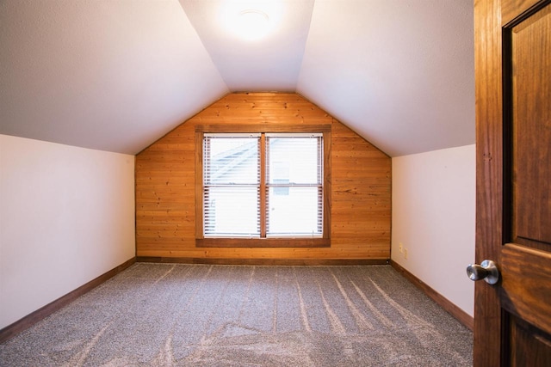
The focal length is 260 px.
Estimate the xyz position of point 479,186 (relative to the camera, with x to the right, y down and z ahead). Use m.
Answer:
(0.68, 0.01, 0.86)

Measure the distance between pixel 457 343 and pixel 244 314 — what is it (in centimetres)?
172

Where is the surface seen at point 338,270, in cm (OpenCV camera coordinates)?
(86, 118, 350)

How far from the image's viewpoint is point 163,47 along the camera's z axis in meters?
2.09

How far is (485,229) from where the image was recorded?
84cm

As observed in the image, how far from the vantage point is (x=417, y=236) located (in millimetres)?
3020

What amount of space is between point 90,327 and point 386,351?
93.2 inches

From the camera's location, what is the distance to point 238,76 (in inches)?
124

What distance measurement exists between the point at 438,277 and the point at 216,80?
327 cm

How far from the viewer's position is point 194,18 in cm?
196

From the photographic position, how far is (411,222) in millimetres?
3143

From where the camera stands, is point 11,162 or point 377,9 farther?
point 11,162

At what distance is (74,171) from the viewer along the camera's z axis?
2686 millimetres

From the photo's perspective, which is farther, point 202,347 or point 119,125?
point 119,125

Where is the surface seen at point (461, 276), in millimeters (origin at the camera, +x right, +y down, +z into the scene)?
(1627, 815, 2256)

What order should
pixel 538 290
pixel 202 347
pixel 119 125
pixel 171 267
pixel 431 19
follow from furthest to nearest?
pixel 171 267
pixel 119 125
pixel 202 347
pixel 431 19
pixel 538 290

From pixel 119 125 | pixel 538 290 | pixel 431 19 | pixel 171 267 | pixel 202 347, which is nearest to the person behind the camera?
pixel 538 290

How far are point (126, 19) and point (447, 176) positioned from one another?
2.93 m

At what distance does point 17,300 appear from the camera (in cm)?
206

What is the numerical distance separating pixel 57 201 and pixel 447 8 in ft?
11.0

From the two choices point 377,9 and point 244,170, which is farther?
point 244,170

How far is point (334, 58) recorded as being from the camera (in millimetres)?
2291

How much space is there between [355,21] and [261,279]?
279cm
